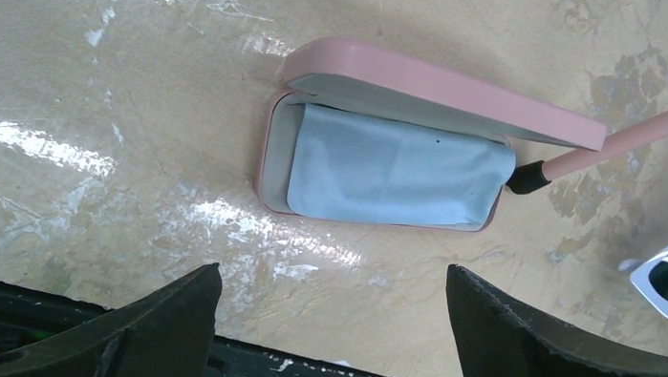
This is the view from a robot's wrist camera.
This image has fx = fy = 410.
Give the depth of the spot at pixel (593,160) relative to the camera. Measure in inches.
10
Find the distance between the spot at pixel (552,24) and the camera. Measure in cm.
27
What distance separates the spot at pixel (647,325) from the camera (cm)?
40
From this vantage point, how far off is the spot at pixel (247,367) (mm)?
260
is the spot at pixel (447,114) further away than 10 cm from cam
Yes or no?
yes
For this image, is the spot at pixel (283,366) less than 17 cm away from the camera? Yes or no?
no
